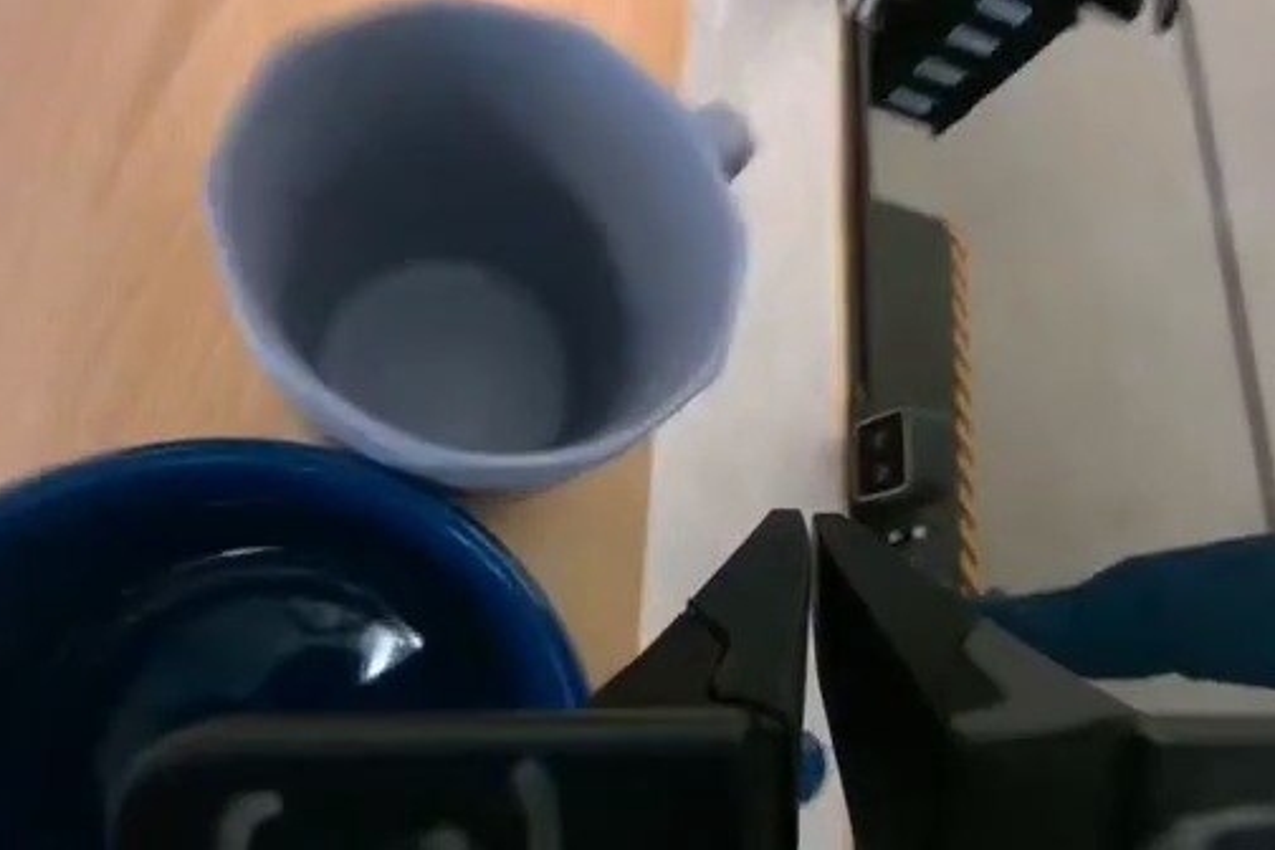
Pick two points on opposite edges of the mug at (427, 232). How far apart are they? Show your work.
Physical span ≈ 9.1 cm
Opposite edges: (209, 178), (736, 310)
Span in the image = √((736 − 209)² + (310 − 178)²) = 543 px
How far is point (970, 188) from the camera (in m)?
1.96
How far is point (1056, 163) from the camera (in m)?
2.13
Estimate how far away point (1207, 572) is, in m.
0.96
